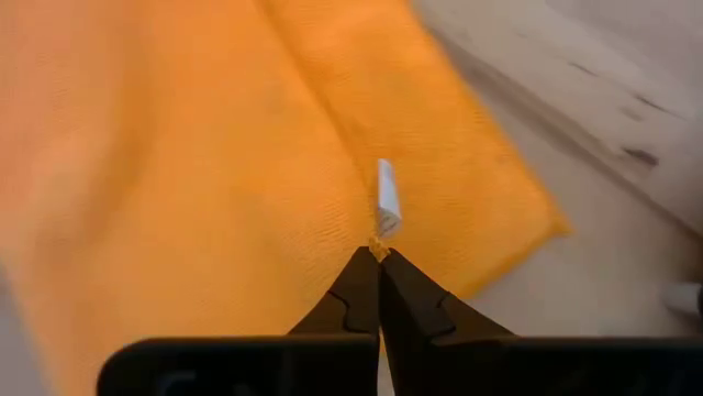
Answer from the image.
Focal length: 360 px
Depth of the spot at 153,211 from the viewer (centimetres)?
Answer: 16.2 cm
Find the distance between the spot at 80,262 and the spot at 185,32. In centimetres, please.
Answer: 11.8 cm
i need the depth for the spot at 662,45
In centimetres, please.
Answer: 16.0 cm
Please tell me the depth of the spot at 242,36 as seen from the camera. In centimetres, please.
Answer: 17.1 cm
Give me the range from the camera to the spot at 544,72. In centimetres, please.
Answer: 16.2 cm
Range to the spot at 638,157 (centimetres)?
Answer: 15.3 cm
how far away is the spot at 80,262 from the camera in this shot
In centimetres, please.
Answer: 16.0 cm
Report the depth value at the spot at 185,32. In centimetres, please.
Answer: 17.2 cm
